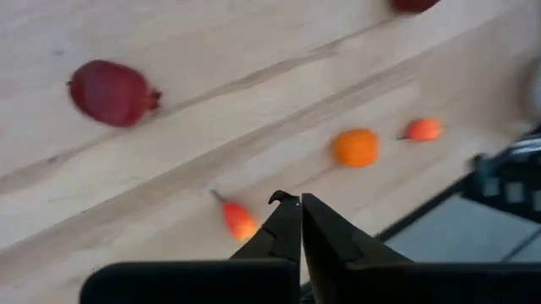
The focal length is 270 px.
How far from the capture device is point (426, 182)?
0.351 meters

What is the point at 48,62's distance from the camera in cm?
18.5

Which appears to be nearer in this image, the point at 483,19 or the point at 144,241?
the point at 144,241

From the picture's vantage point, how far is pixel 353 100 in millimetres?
285

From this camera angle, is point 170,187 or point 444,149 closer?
point 170,187

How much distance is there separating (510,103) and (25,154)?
21.63 inches

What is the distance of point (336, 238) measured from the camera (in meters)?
0.068

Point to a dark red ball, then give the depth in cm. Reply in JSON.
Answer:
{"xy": [112, 94], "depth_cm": 16.8}

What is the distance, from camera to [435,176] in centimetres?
35.5

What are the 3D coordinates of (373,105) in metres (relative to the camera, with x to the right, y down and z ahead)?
(0.109, -0.053, 0.296)

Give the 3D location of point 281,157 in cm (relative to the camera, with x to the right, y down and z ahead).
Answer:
(0.8, 0.3, 26.6)

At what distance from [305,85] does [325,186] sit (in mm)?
108

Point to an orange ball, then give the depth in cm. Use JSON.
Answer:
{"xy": [355, 147], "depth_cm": 26.9}

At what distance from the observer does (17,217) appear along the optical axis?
0.195m

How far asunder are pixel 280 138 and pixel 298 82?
5.6 centimetres

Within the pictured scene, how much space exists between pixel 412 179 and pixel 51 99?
1.211 feet

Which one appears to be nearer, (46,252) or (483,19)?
(46,252)

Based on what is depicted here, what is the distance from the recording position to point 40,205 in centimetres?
19.9

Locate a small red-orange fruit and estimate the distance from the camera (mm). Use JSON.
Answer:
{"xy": [238, 221], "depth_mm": 239}

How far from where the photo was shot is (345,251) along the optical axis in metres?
0.062
